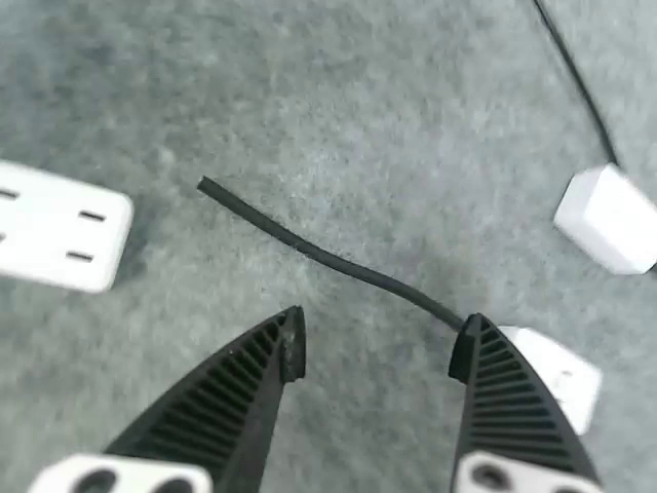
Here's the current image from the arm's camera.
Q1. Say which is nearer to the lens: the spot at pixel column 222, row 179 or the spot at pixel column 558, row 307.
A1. The spot at pixel column 222, row 179.

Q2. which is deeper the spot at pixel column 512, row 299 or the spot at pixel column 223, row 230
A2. The spot at pixel column 512, row 299.

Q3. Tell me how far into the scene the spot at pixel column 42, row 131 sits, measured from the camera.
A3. Approx. 14.8 cm.

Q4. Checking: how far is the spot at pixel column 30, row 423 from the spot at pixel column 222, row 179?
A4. Approx. 9.8 cm.

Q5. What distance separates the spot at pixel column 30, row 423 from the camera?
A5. Approx. 14.1 cm.

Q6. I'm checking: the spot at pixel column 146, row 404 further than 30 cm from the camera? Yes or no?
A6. No.

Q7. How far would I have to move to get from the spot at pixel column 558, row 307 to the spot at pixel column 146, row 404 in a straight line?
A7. Approx. 18.3 cm.

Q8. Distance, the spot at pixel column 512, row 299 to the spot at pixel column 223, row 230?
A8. Approx. 13.2 cm.

